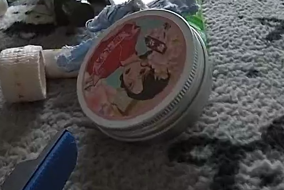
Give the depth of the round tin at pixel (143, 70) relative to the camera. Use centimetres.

13.2 centimetres

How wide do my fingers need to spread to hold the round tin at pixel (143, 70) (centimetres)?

6.5 centimetres

